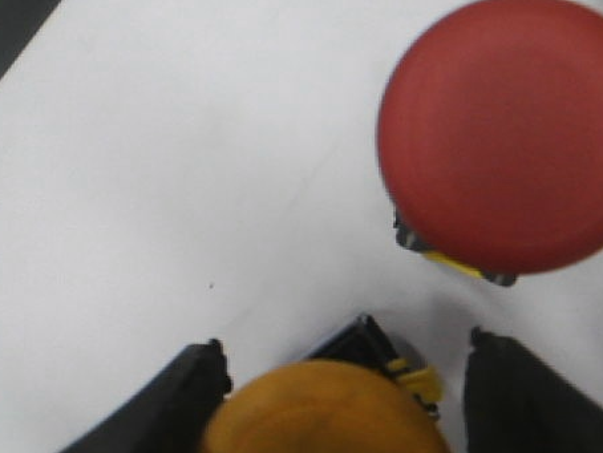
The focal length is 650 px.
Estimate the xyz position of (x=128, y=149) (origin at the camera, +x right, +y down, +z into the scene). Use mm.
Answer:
(-46, -20, 177)

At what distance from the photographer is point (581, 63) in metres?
0.084

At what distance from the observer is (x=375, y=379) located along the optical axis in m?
0.096

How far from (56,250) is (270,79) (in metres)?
0.073

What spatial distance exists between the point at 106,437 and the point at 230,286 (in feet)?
0.280

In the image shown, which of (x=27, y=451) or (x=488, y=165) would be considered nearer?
(x=488, y=165)

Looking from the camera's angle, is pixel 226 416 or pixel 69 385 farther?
pixel 69 385

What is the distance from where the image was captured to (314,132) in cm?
16.8

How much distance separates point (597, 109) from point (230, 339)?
0.113 metres

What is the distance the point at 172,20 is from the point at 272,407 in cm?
12.0

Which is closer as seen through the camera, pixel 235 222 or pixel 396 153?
pixel 396 153

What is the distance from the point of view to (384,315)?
163 millimetres

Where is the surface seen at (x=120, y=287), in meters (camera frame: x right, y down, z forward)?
(-0.048, 0.016, 0.176)

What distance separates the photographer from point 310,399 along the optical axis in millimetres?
92

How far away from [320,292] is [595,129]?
0.308 ft

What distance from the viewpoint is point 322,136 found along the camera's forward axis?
167 millimetres

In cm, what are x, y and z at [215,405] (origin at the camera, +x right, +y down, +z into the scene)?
(-1.5, 3.2, 11.9)

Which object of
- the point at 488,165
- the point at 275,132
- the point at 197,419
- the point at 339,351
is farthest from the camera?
the point at 275,132

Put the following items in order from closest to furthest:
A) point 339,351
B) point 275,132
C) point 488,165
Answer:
point 488,165 < point 339,351 < point 275,132

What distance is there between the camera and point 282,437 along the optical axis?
9.0 centimetres

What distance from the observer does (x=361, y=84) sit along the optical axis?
0.544 ft

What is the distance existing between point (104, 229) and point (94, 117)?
3.0 cm

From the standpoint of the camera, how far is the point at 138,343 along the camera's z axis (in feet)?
0.573
